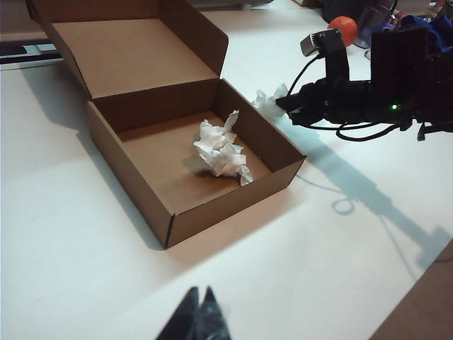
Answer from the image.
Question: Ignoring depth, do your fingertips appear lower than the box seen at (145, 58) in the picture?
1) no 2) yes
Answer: 2) yes

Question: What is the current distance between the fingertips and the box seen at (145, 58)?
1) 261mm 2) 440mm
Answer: 2) 440mm

